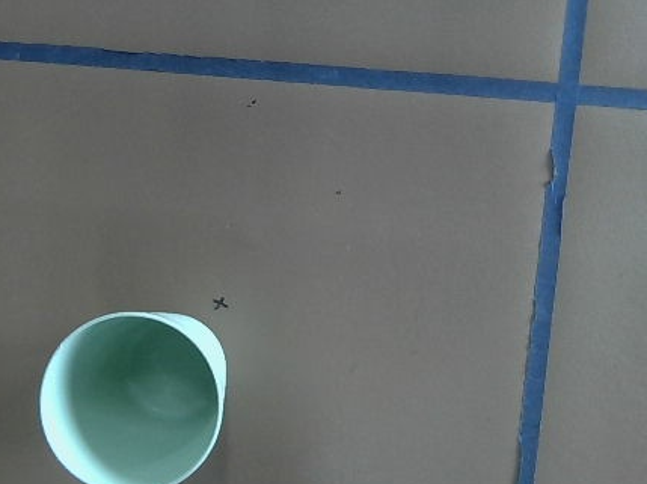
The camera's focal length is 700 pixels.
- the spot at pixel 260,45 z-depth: 362 millimeters
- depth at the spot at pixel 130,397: 357 millimeters
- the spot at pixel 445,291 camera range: 363 millimeters
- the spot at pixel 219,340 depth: 364 millimeters
